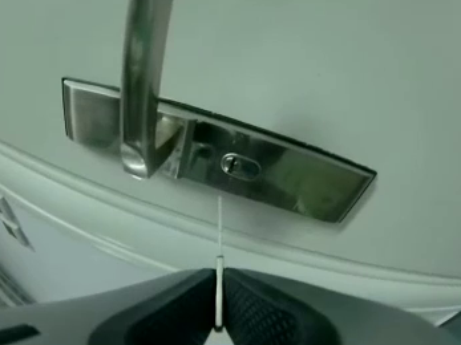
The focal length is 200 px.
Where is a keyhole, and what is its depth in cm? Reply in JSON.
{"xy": [239, 167], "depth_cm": 17.5}
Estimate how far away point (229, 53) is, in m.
0.14
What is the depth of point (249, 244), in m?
0.24
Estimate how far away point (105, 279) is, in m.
0.38
